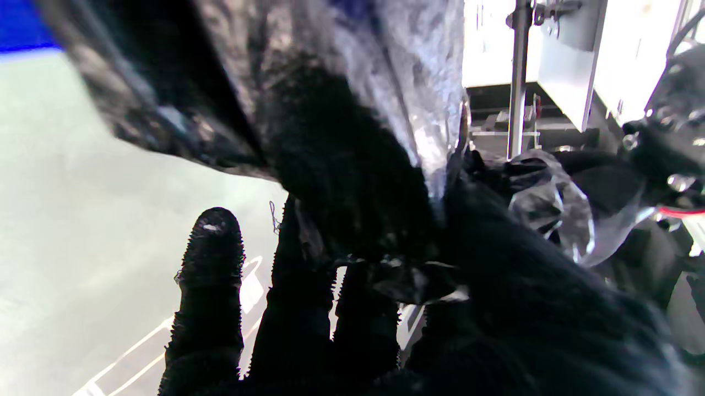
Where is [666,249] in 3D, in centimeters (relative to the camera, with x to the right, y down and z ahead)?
(260.8, 39.1, 239.7)

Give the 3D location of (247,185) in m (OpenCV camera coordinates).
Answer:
(-0.183, -0.031, 0.560)

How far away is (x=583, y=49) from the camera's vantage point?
2.011 feet

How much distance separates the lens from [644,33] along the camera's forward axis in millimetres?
2937

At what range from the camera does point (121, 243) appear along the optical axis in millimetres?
402

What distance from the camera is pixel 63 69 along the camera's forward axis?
353mm

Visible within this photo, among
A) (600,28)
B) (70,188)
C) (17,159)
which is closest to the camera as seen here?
(17,159)

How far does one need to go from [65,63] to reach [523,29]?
93.0 cm

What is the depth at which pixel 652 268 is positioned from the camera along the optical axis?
8.309 ft

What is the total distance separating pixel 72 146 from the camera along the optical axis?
360mm

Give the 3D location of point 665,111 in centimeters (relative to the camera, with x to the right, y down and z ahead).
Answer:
(16.4, -4.6, 15.1)

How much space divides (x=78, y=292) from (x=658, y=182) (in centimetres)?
56.6

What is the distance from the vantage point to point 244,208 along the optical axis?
55.4 centimetres

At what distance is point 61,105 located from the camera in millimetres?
351

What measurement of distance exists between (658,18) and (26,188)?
4.489 m

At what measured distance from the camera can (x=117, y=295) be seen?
0.399 metres

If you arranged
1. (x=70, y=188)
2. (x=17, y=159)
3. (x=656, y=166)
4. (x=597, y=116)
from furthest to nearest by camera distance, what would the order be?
(x=597, y=116), (x=70, y=188), (x=17, y=159), (x=656, y=166)

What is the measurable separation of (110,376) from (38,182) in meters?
0.261

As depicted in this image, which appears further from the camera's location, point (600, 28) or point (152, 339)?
point (600, 28)

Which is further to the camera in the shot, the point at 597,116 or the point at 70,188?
the point at 597,116

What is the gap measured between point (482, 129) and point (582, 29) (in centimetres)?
450.4

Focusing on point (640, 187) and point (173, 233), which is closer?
point (640, 187)

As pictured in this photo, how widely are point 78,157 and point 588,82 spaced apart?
876 millimetres
